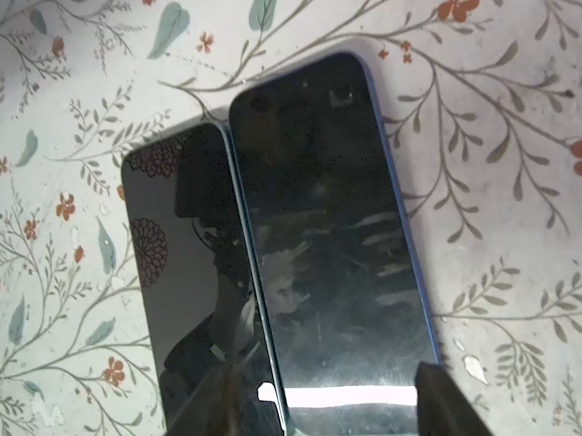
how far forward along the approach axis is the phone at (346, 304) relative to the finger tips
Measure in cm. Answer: It's 6.4 cm.
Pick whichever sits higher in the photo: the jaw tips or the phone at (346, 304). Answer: The phone at (346, 304) is higher in the photo.
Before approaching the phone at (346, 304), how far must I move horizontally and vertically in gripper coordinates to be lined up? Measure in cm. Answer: It's 0.7 cm to the right and 3.8 cm down in the gripper's frame.
